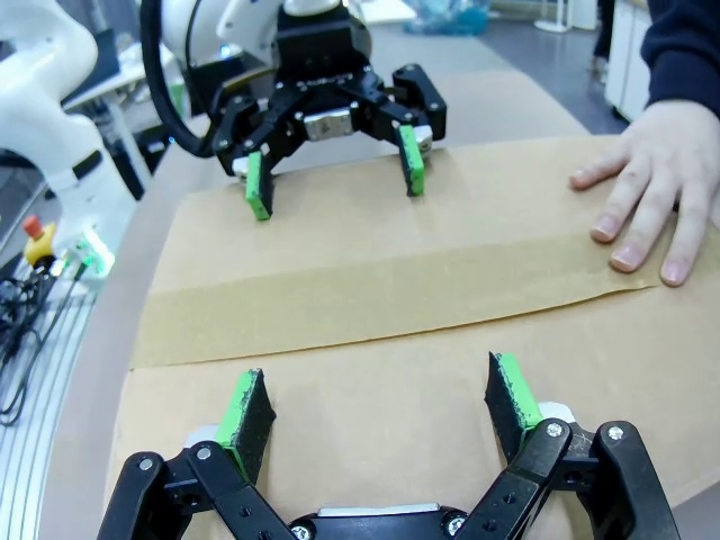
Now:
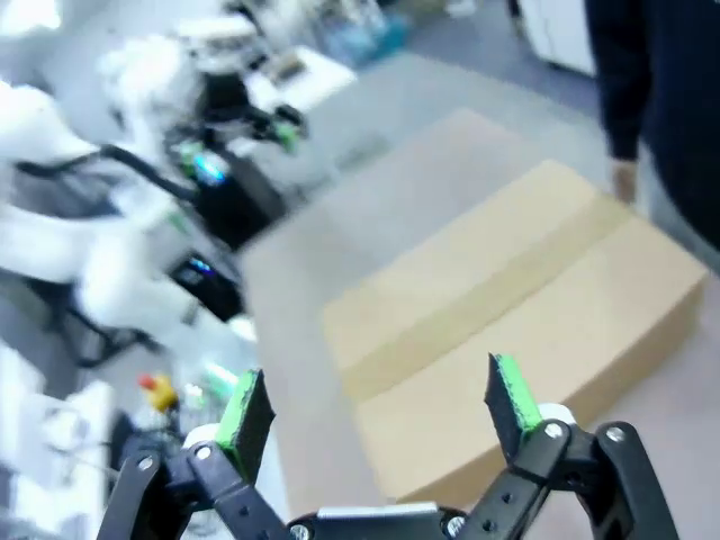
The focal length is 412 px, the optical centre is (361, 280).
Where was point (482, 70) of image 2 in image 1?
[542, 86]
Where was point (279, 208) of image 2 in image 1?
hidden
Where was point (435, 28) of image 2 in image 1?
[516, 33]
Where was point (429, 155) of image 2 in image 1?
[456, 96]
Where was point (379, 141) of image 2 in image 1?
hidden
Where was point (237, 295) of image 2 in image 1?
hidden
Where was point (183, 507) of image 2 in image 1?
on the gripper
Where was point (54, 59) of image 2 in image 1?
out of view
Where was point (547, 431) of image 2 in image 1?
on the gripper
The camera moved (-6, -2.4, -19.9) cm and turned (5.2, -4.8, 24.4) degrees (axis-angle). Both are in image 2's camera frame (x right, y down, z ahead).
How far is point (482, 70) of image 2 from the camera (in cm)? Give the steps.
In image 1: (542, 86)
Lens distortion: too large to triangulate
Estimated depth ≈ 277.9 cm
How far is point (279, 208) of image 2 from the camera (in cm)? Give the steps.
In image 1: hidden, so can't triangulate
Estimated depth ≈ 214.4 cm
